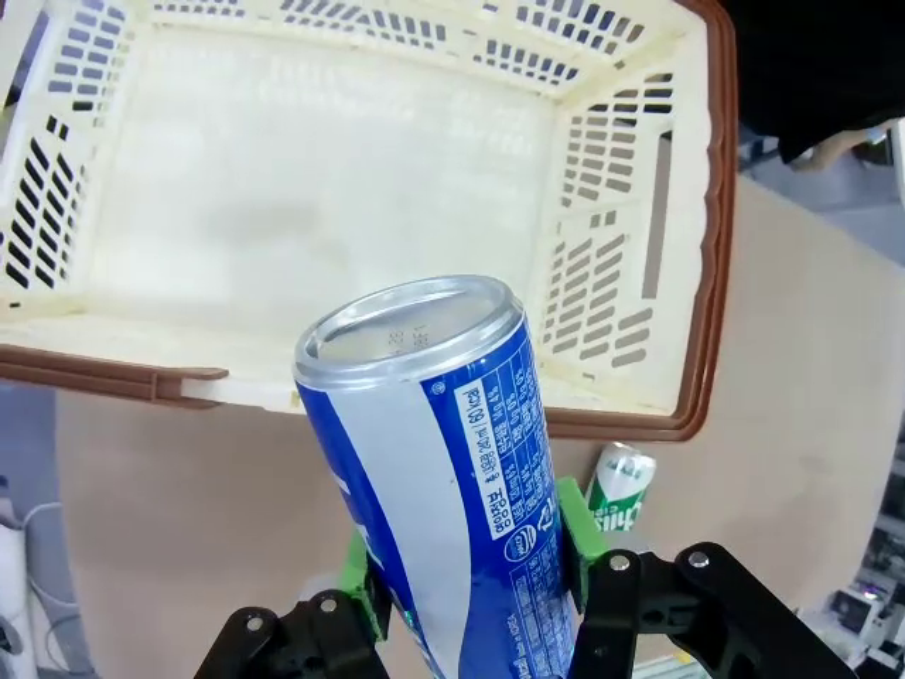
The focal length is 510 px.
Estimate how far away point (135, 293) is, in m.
0.323
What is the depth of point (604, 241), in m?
0.329
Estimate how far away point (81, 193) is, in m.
0.276
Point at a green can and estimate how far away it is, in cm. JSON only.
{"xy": [618, 488], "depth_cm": 45.0}
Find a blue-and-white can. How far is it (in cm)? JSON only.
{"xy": [440, 468], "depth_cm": 9.5}
